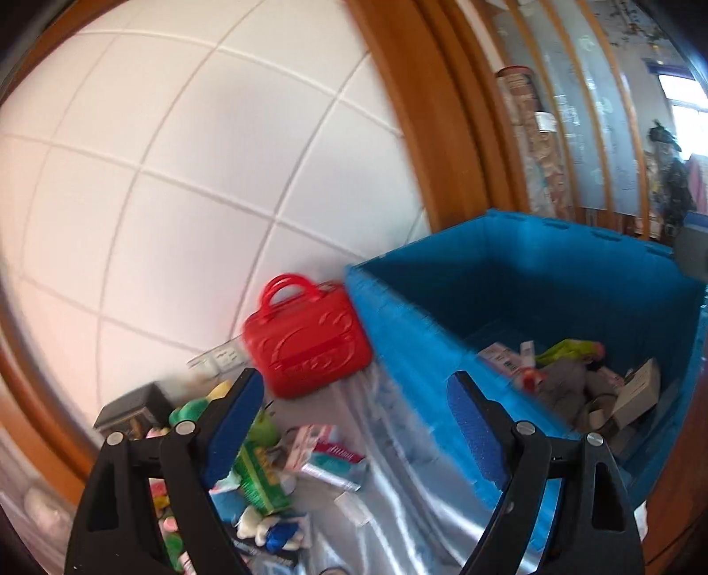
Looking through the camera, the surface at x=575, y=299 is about 41.0 cm away.
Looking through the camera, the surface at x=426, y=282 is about 60.2 cm away.
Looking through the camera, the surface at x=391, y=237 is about 84.2 cm away.
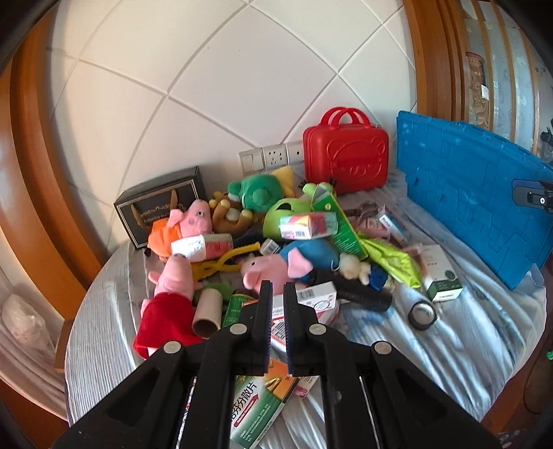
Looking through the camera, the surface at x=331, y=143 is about 58.1 cm away.
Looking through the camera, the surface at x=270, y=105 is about 60.9 cm away.
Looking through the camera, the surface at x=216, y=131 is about 60.3 cm away.
